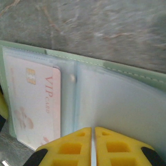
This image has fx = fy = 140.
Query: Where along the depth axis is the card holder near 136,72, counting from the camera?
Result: 70 mm
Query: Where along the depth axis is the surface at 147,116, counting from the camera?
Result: 72 mm
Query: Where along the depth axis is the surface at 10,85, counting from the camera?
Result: 137 mm
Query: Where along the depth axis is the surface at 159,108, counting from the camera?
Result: 68 mm
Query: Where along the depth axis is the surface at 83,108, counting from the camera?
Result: 96 mm
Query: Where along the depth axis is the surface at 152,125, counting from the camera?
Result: 71 mm
